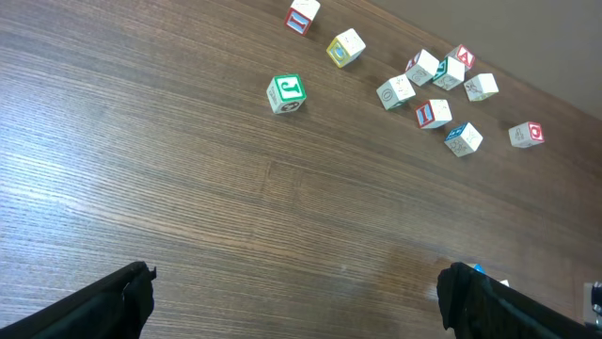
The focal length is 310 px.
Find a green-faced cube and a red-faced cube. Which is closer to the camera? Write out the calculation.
Green-faced cube: at (287, 95), depth ≈ 31.8 cm
Red-faced cube: at (525, 133), depth ≈ 45.4 cm
Comparison: 31.8 < 45.4
Answer: green-faced cube
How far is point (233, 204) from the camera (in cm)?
29.9
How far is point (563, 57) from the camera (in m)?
0.468
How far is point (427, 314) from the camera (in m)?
0.343
